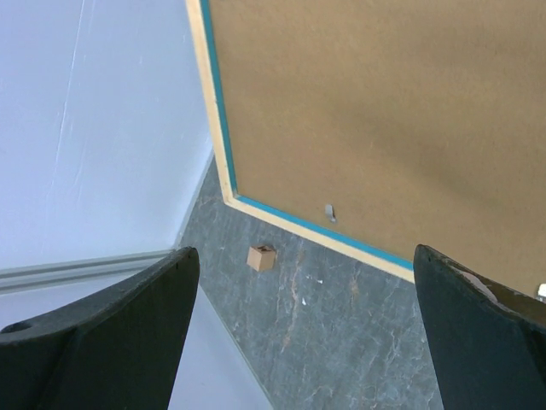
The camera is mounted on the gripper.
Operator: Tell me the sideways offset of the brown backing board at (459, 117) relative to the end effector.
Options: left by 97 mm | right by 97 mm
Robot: right by 97 mm
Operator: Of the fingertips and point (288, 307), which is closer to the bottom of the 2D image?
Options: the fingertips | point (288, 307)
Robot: point (288, 307)
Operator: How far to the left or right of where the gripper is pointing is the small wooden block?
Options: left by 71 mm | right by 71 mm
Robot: left by 71 mm
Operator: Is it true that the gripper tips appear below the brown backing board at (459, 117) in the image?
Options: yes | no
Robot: yes
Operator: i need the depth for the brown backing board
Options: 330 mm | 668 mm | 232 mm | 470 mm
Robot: 232 mm
